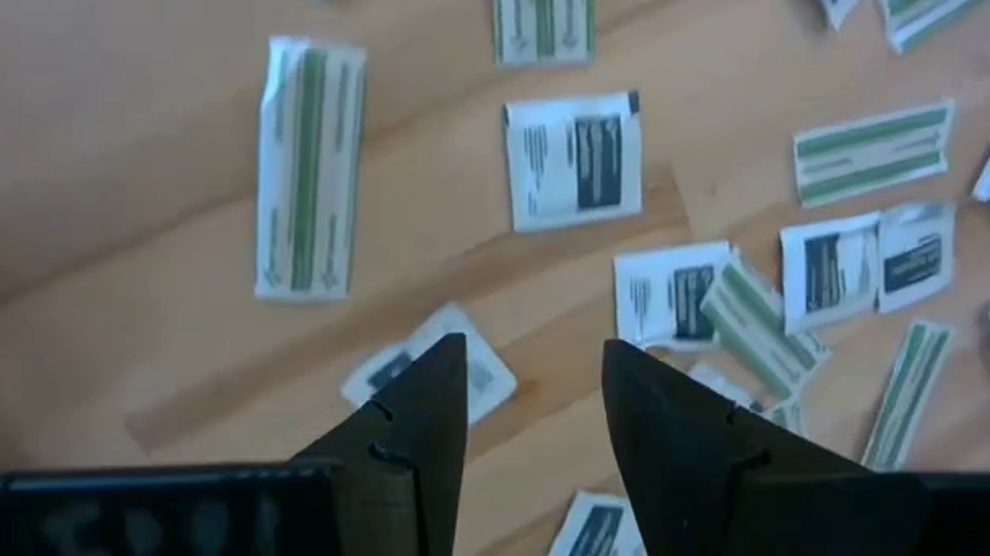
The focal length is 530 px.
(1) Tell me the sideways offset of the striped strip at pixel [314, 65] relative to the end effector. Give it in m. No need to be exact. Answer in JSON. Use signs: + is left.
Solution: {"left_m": 0.07}
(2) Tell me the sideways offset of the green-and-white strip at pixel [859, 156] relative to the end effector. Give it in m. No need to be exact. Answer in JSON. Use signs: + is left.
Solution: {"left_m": -0.16}
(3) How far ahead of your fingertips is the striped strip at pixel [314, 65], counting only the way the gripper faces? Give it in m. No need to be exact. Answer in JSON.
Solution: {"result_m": 0.09}
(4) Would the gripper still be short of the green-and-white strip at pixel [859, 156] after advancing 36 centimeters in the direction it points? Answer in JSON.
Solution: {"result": false}
